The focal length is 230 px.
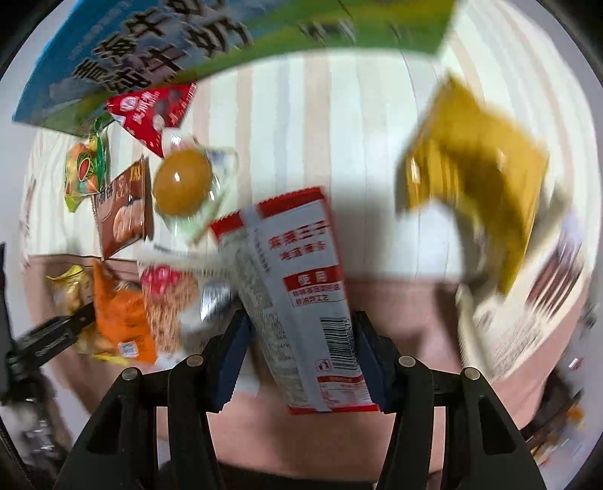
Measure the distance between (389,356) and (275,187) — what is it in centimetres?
11.0

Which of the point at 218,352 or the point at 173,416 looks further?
the point at 218,352

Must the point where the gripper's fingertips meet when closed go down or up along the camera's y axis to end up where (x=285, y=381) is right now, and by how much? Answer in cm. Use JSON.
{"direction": "down", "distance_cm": 2.7}

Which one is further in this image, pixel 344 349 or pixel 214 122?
pixel 214 122

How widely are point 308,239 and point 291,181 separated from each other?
2.56 inches

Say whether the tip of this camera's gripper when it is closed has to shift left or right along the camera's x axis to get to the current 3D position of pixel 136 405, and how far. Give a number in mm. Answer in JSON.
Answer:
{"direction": "left", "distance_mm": 48}

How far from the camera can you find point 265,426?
0.18 meters

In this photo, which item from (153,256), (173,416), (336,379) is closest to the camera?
(173,416)

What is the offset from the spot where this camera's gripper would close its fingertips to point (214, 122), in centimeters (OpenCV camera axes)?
(-6.1, -13.3, 0.4)

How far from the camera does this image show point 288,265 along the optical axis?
8.7cm

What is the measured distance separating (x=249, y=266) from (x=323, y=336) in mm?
42

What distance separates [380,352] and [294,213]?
5.8 cm

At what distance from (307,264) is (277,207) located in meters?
0.02

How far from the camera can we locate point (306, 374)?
105mm

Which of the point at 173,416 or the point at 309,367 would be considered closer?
the point at 173,416

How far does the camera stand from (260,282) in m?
0.09

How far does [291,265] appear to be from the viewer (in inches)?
3.41

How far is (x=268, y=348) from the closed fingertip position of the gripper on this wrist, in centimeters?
2.8

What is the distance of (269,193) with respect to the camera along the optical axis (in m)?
0.14

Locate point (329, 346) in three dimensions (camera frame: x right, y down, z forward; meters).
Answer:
(0.012, 0.037, 0.096)

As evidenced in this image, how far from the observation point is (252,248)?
89 millimetres

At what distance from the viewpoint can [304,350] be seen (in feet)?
0.33

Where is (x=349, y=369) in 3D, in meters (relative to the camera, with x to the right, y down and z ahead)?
(0.023, 0.051, 0.099)

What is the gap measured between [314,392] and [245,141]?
0.15 metres

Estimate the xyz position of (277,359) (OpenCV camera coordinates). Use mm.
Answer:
(-11, 48, 107)

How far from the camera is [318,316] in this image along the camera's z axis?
9.1cm

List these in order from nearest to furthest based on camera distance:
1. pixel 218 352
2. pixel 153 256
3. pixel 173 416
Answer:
pixel 173 416
pixel 218 352
pixel 153 256
